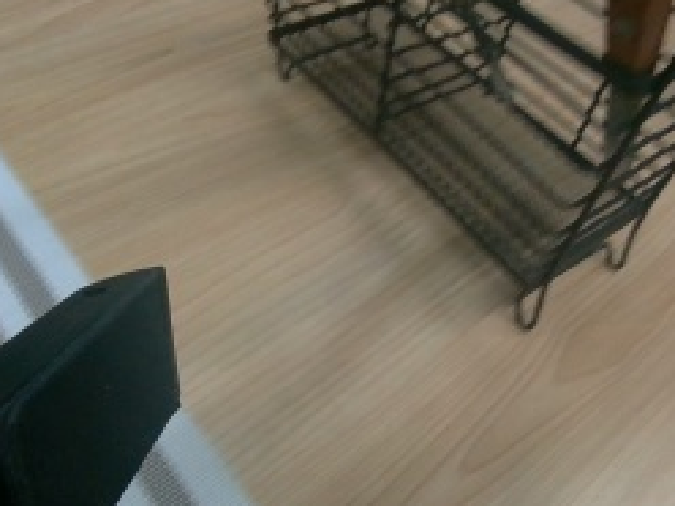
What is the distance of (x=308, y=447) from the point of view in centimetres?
21.9

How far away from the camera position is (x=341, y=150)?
316mm

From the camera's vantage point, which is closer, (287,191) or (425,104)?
(287,191)

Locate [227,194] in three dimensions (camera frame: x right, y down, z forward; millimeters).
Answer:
(-52, -28, 294)

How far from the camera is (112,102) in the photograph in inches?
12.98

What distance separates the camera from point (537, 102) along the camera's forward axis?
1.160 feet

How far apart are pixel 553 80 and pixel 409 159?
123 millimetres

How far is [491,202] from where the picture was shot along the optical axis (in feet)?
0.979

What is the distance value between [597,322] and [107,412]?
23.3 cm

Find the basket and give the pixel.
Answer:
(523,123)

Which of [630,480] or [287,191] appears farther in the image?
[287,191]

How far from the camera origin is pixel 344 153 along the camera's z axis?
31.4 centimetres

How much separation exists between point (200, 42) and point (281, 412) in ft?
0.789

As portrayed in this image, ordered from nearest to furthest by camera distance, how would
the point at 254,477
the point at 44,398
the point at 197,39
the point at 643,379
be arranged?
the point at 44,398, the point at 254,477, the point at 643,379, the point at 197,39

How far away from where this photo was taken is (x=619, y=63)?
0.535 ft

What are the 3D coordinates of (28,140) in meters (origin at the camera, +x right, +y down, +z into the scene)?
(-0.152, -0.056, 0.309)

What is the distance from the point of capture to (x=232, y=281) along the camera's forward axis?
0.263 metres
